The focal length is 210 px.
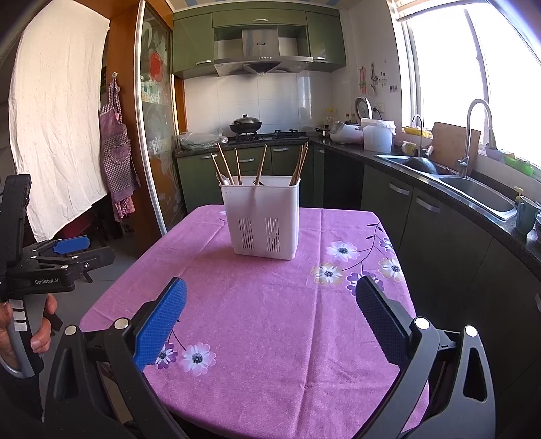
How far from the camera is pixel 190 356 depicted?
232 millimetres

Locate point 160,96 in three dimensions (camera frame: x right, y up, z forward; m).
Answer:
(-0.914, 1.070, 1.341)

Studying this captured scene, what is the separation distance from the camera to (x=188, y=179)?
183.4cm

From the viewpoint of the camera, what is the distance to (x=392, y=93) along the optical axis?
1.22m

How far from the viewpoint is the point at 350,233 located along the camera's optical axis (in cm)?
49.1

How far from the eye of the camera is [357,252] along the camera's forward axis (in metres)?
0.42

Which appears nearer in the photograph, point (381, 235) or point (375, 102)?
point (381, 235)

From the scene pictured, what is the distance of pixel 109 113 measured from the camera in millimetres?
946

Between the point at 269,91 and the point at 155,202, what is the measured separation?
1.72 meters

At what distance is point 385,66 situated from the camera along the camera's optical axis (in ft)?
3.79

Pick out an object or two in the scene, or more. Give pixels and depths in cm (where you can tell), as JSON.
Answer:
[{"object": "apron", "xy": [117, 155], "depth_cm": 105.6}, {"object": "pink flowered cloth", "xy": [271, 304], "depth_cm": 31.9}, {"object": "wok", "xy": [245, 125], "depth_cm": 181.6}, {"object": "white spoon", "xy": [220, 179], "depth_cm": 38.0}, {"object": "sink", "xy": [473, 196]}, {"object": "white slotted utensil holder", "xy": [262, 220], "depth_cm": 38.4}]

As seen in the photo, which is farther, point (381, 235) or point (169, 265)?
point (381, 235)

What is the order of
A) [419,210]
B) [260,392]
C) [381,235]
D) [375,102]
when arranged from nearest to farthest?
[260,392] → [381,235] → [419,210] → [375,102]

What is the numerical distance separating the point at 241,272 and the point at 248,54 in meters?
2.10

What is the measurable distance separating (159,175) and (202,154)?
19.36 inches

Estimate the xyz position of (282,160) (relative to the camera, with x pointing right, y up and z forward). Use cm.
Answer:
(12.9, 57.2, 186.4)

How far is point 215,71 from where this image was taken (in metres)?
1.74

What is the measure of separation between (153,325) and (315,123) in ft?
8.36
